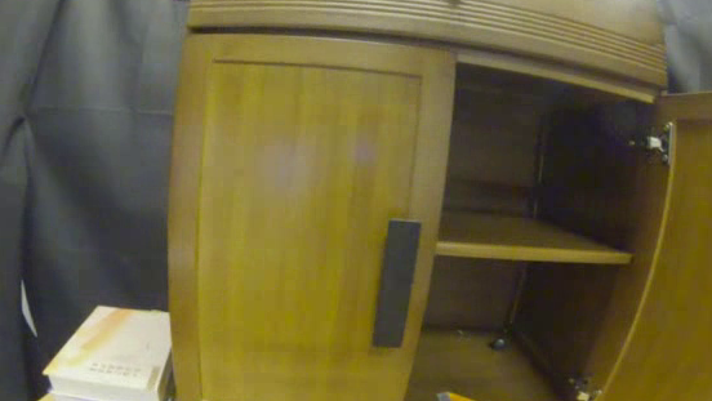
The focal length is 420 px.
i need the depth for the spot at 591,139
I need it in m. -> 0.596
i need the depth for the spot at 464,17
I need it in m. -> 0.395
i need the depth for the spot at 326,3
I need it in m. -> 0.389
